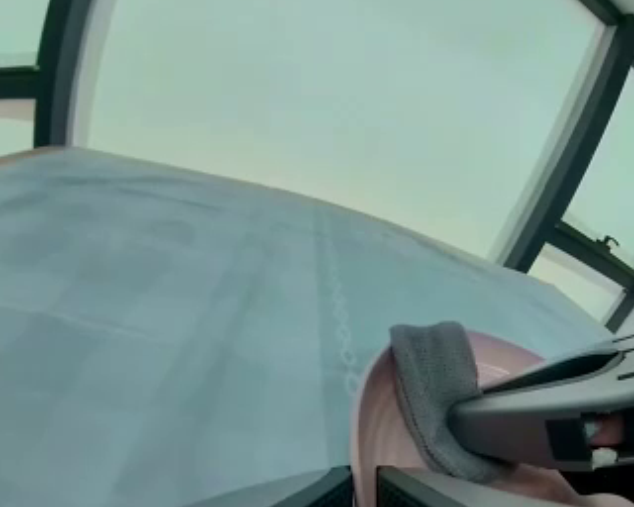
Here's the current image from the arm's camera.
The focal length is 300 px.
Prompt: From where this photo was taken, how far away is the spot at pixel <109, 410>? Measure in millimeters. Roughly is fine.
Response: Around 115 mm.

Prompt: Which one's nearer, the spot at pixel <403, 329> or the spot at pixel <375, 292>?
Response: I'd say the spot at pixel <403, 329>.

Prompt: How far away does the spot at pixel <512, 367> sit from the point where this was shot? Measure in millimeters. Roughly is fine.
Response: 199 mm.

